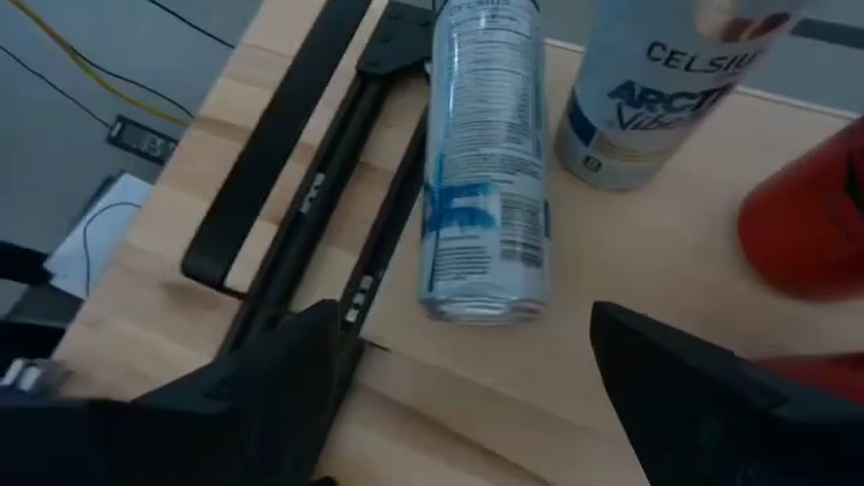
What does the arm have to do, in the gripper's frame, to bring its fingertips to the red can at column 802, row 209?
13.5 centimetres right, 1.1 centimetres up and 7.0 centimetres forward in the hand's frame.
